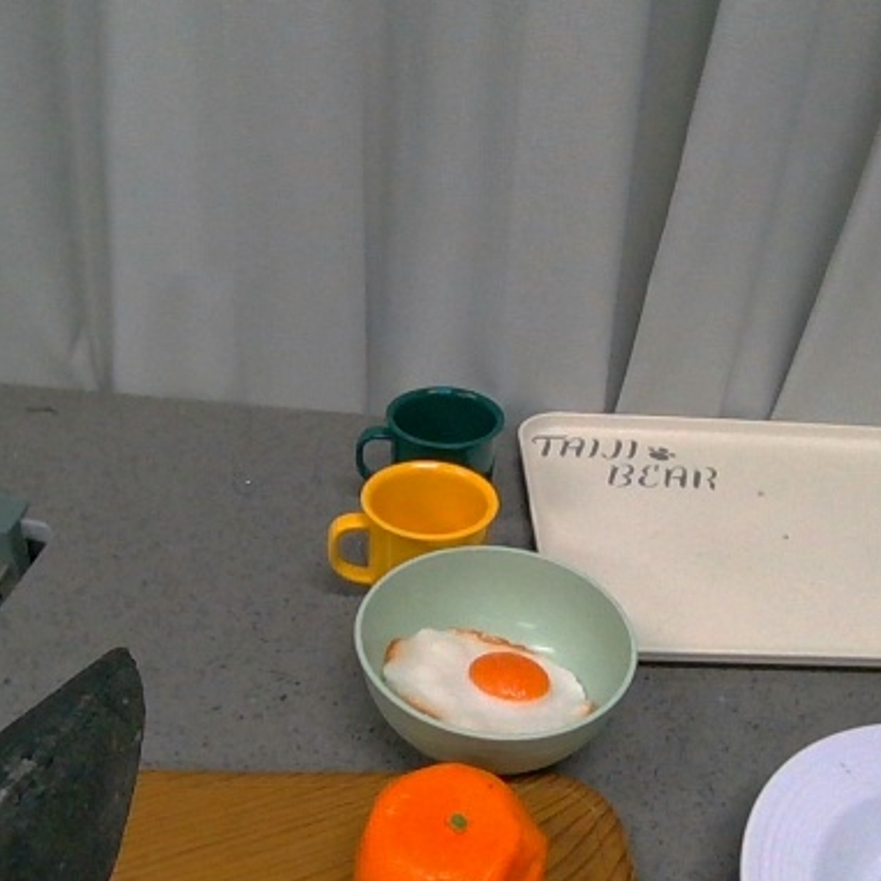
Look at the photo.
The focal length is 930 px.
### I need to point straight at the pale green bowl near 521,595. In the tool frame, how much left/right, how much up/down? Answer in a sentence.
It's 3.6 centimetres to the right and 21.6 centimetres down in the gripper's frame.

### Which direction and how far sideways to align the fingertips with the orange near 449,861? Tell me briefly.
Just about 0.5 centimetres to the left.

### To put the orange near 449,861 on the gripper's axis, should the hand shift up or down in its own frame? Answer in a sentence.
For pointing at the orange near 449,861, the required vertical shift in the gripper frame is down.

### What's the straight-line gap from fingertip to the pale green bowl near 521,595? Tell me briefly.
39.2 centimetres.

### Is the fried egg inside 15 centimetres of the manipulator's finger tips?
no

